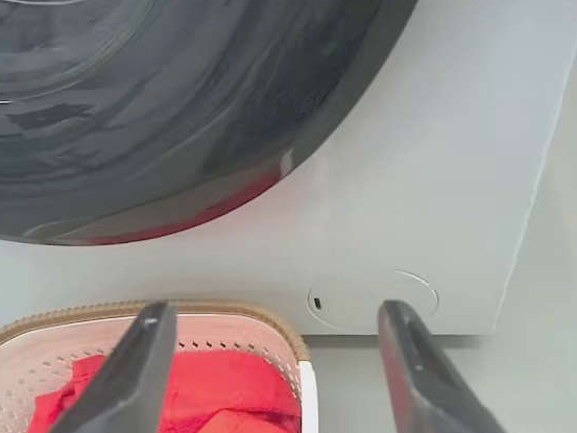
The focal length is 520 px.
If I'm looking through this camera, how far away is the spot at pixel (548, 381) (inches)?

17.7 inches

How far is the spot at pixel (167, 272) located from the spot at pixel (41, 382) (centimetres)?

14.9 centimetres

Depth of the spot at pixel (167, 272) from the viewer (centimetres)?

44.4 centimetres

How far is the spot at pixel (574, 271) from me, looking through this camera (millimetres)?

530 millimetres

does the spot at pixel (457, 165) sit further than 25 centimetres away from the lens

yes

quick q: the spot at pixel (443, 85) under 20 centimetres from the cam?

no

